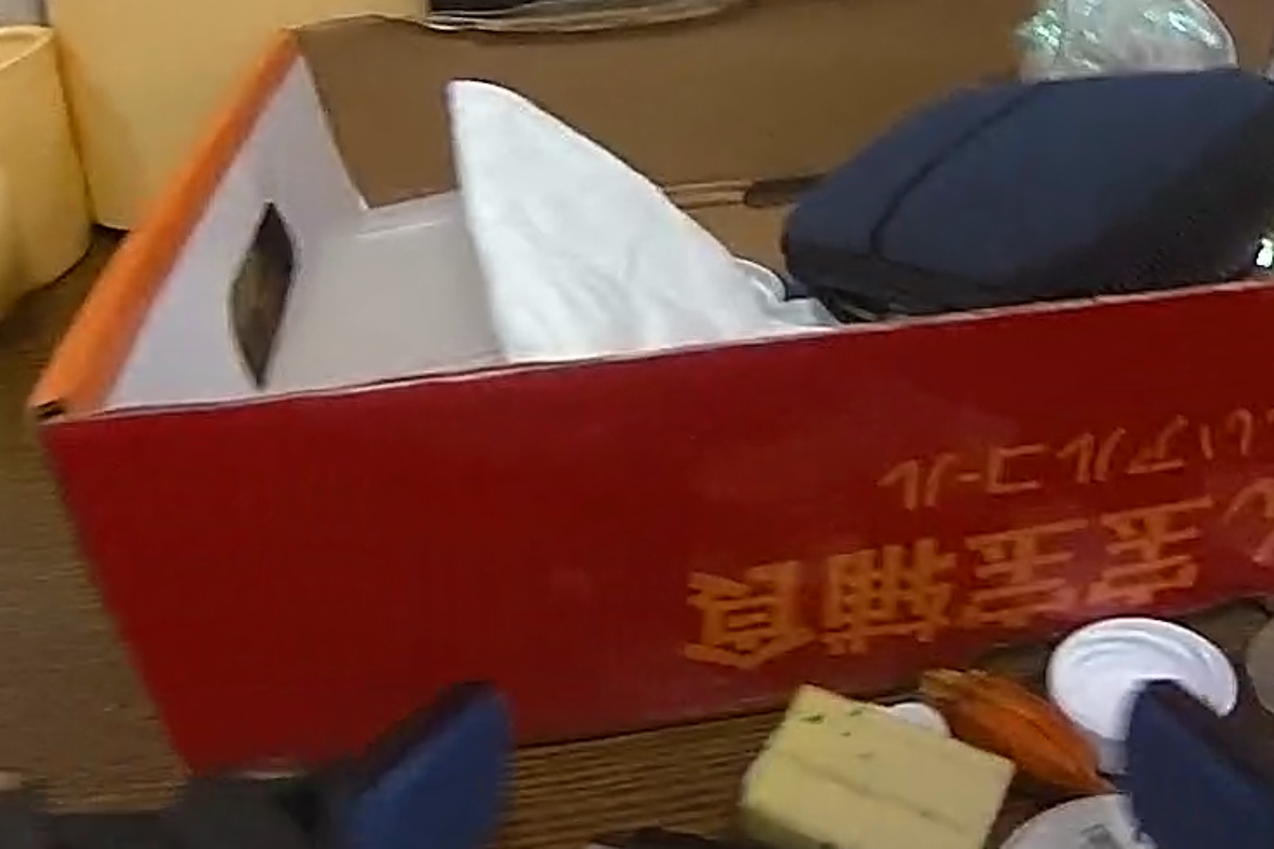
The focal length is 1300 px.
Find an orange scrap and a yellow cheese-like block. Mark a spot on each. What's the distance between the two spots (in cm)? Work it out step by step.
Orange scrap: at (1016, 714), depth ≈ 18.8 cm
Yellow cheese-like block: at (876, 785), depth ≈ 16.1 cm
Offset in the image plane ≈ 2.2 cm
Depth offset = 18.8 - 16.1 = 2.7 cm
Total distance = √(offset in the image plane² + depth offset²) = √(2.2² + 2.7²) = 3.5 cm
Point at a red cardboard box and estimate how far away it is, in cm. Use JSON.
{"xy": [650, 508], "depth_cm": 17.6}
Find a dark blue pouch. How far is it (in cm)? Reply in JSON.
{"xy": [1049, 194], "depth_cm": 22.6}
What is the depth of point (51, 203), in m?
0.361
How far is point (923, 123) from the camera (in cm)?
30.3
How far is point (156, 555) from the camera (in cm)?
16.3
